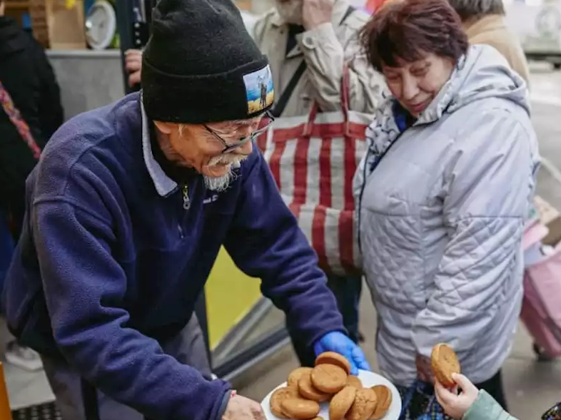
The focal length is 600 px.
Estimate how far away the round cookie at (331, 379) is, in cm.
154.2
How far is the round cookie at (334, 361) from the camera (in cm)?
160.7
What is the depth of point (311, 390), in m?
1.54
